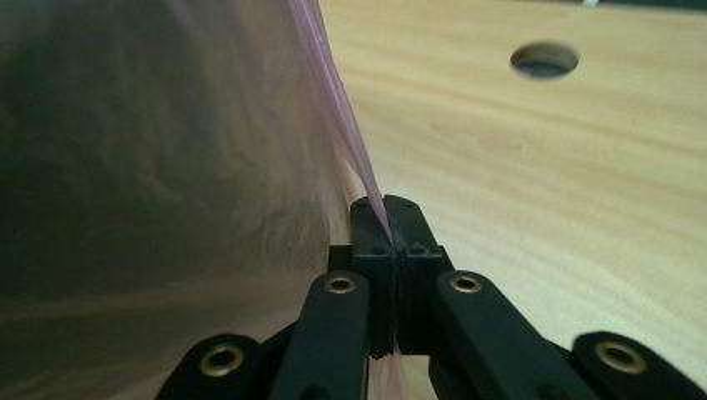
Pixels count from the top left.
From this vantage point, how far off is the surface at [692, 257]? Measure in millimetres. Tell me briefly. 183 millimetres from the camera.
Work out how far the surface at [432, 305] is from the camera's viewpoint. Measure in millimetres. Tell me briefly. About 71 millimetres from the camera.
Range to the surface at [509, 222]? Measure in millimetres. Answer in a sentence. The depth is 216 millimetres.
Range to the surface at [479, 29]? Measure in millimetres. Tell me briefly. Roughly 331 millimetres from the viewpoint.
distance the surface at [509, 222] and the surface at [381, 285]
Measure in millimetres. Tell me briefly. Roughly 162 millimetres.
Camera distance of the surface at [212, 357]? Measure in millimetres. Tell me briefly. 57 millimetres or so.
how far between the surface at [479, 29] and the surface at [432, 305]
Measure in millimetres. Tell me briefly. Around 330 millimetres.
